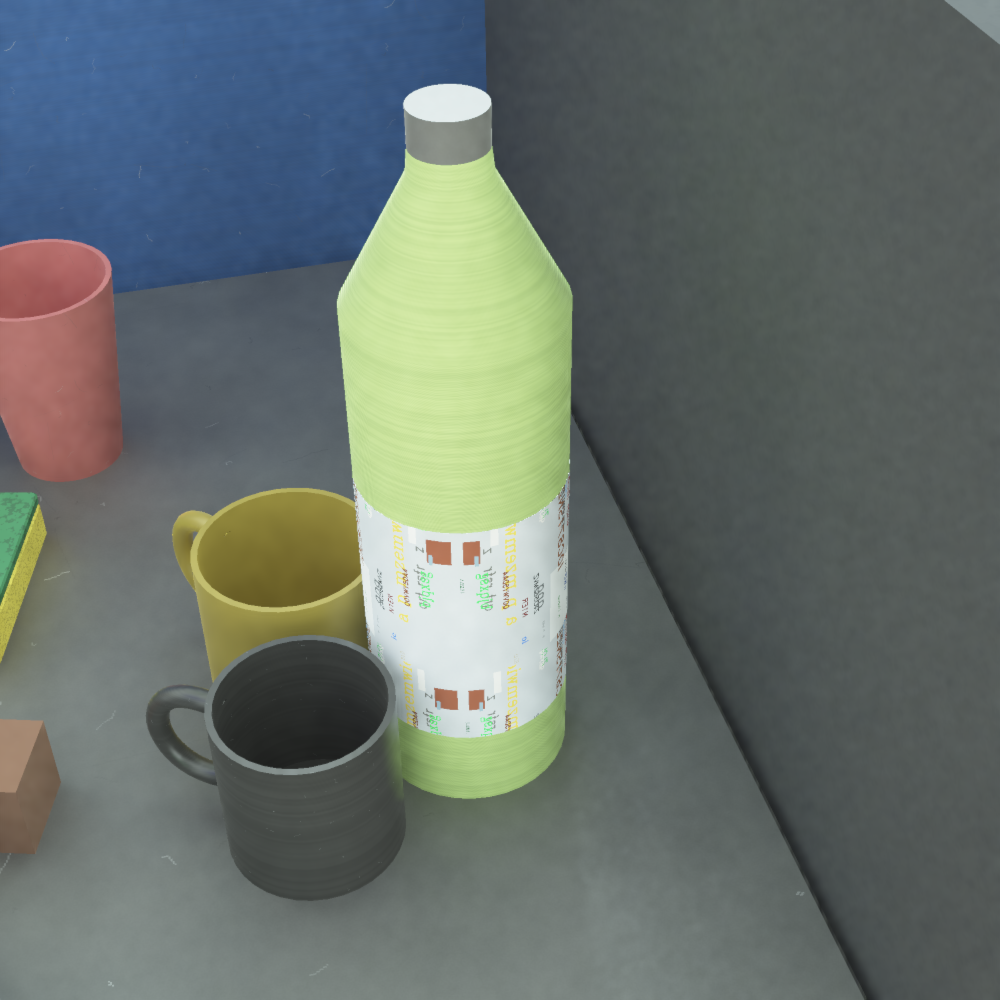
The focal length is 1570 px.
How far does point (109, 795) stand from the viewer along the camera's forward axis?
0.704 m

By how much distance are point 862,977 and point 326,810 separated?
8.91 inches

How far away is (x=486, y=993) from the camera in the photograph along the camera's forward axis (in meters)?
0.622

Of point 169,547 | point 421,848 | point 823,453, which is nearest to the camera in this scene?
point 823,453

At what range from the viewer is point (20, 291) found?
0.871 meters

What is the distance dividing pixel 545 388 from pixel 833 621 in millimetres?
143

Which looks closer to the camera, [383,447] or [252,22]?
[383,447]

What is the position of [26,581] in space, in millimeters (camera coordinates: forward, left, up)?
(808, 243, -42)

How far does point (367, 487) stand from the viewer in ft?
2.003

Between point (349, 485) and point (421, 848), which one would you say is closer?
point (421, 848)

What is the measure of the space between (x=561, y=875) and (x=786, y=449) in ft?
0.672

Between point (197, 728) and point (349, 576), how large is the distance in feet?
0.333

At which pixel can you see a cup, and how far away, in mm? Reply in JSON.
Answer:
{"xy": [59, 359], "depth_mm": 821}

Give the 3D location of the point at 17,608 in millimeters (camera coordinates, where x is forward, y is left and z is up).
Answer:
(793, 244, -55)

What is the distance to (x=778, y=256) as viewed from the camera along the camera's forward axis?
23.28 inches

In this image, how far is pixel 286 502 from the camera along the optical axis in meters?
0.741

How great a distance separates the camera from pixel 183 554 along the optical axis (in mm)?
764

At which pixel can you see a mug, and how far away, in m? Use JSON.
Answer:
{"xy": [298, 727], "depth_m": 0.698}

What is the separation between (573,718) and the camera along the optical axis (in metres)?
0.736
